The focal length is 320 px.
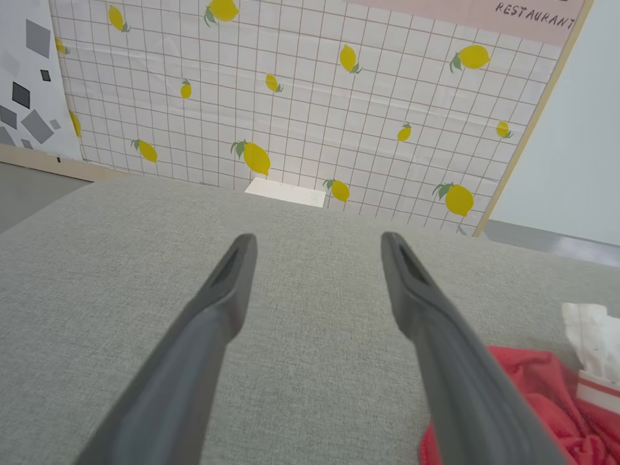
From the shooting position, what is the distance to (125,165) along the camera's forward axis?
990 millimetres

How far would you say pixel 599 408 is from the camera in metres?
0.181

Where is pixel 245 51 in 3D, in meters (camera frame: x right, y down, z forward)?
(-0.162, -0.452, 0.757)

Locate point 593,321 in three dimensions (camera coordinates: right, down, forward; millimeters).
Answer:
(191, 61, 210)

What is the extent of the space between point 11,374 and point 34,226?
0.199 meters

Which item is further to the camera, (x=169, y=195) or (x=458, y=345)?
(x=169, y=195)

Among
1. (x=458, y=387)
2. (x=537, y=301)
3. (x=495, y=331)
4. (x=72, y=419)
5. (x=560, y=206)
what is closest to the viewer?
(x=458, y=387)

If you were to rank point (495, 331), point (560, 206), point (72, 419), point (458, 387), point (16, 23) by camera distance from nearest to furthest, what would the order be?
point (458, 387) → point (72, 419) → point (495, 331) → point (16, 23) → point (560, 206)

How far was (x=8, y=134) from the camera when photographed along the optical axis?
38.88 inches

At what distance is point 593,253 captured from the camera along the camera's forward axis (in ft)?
3.712

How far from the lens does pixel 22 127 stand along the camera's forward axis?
3.163 ft

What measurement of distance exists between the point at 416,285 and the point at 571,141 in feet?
3.911

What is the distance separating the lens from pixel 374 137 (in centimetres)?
83.4

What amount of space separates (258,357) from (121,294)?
125mm

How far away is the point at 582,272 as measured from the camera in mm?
387

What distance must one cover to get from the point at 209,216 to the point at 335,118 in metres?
0.570

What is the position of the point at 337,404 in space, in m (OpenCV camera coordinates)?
(0.017, 0.108, 0.200)

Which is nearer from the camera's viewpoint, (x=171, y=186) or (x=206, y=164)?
(x=171, y=186)

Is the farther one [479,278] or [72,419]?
[479,278]

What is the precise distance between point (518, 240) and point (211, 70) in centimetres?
116.4

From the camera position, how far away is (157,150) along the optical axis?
0.942 metres

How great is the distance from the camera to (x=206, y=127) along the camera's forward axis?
34.74 inches

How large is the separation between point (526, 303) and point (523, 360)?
103mm
